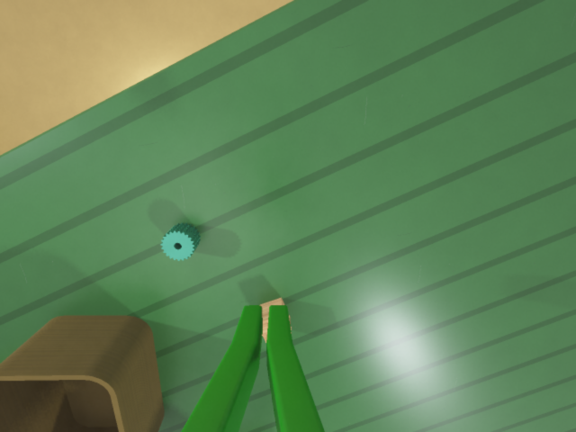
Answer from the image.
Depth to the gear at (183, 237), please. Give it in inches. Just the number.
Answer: 8.0
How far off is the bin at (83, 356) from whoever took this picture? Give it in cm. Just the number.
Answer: 20.2
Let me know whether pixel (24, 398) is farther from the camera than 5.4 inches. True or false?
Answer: True.
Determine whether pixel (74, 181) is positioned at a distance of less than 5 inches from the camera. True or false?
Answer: False.
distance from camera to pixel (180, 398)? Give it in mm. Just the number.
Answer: 284
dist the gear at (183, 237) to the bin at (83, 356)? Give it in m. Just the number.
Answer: 0.119
